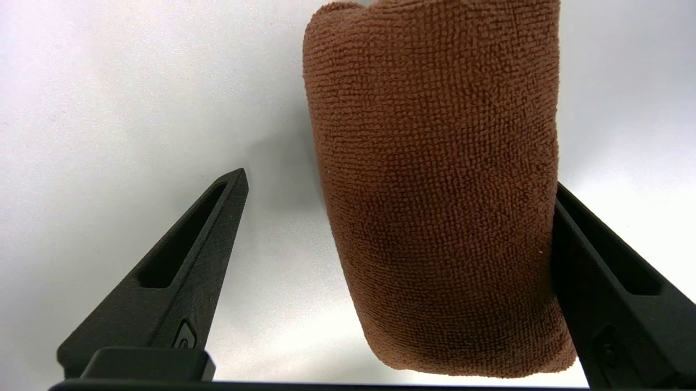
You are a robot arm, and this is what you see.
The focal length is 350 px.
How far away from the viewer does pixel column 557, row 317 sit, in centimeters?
Pixel column 557, row 317 sits about 9.3 centimeters away.

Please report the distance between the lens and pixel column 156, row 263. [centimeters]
It's about 8.1 centimeters away.

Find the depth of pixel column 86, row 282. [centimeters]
Approximately 15.3 centimeters.

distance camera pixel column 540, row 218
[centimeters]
8.3 centimeters.

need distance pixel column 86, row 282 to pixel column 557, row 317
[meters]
0.181 meters

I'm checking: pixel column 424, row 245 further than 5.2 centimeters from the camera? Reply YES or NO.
YES

